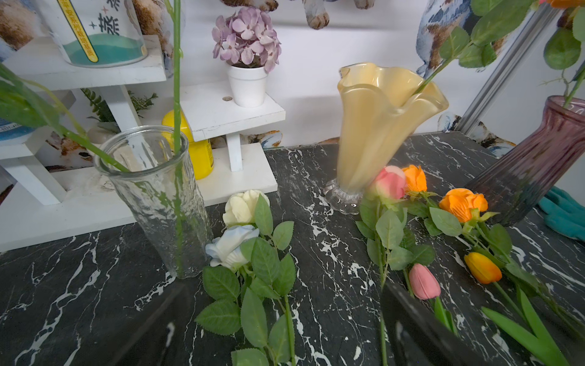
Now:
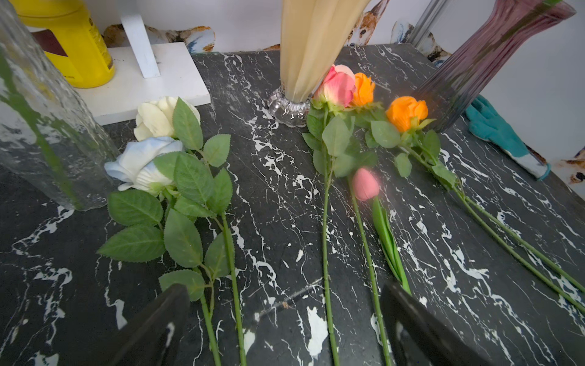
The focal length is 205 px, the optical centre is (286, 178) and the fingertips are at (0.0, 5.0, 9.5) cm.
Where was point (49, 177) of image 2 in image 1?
[170, 251]
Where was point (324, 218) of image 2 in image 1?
[382, 314]
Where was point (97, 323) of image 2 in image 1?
out of view
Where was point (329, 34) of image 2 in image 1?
[381, 150]
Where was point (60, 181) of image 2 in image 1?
[176, 255]
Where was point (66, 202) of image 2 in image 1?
[173, 270]
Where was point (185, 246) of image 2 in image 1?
[256, 325]
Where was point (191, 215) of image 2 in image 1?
[262, 295]
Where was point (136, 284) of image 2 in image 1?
[213, 355]
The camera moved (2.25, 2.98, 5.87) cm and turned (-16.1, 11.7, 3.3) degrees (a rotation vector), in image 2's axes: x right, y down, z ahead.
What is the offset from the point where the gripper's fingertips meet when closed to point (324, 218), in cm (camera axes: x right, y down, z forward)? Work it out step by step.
In image 1: (382, 314)
Lens distortion: small, but non-square pixels can throw off triangulation
Depth: about 27.8 cm
Right of the camera: about 5.2 cm
Down from the camera: about 5.1 cm
From the fingertips = (right, down, depth) - fingertips = (5.2, 5.1, 27.8) - (0.0, 5.0, 9.5) = (5.2, 0.1, 18.3) cm
Is that point where the fingertips would close? no
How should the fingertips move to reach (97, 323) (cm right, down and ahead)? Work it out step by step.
In image 1: out of view, so can't triangulate
Depth: about 19.0 cm
Right of the camera: about -17.6 cm
Down from the camera: about 12.7 cm
From the fingertips = (right, down, depth) - fingertips = (-17.6, 12.7, 19.0) - (0.0, 5.0, 9.5) = (-17.6, 7.7, 9.5) cm
Is that point where the fingertips would close? no
